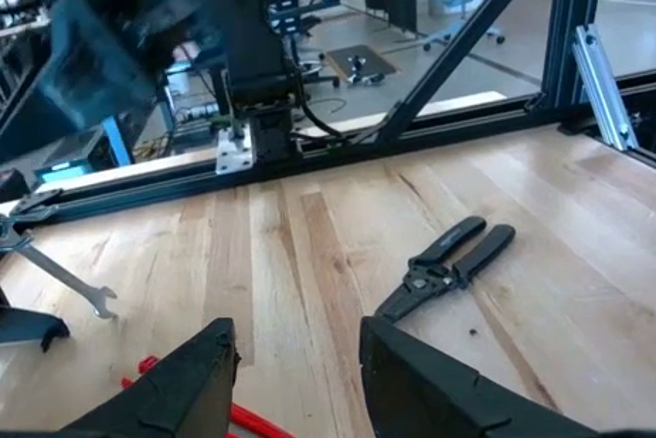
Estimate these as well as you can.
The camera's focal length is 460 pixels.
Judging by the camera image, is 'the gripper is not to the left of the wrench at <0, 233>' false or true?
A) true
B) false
A
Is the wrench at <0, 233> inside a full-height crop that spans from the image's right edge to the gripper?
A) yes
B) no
B
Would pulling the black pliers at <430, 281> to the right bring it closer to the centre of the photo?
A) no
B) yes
A
